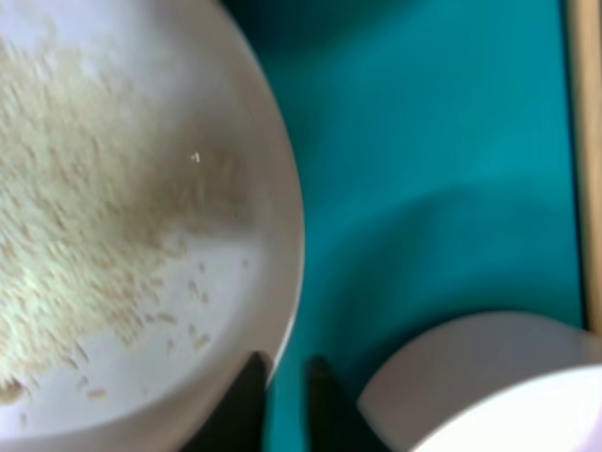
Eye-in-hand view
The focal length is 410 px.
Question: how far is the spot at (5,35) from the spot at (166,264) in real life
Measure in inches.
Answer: 2.7 in

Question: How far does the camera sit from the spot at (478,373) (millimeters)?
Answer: 109 mm

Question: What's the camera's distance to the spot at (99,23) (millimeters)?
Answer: 96 mm

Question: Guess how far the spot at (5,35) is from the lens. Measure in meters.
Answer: 0.095 m

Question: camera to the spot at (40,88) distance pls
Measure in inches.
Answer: 3.9 in

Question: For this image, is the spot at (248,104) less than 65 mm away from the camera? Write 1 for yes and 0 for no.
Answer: 0

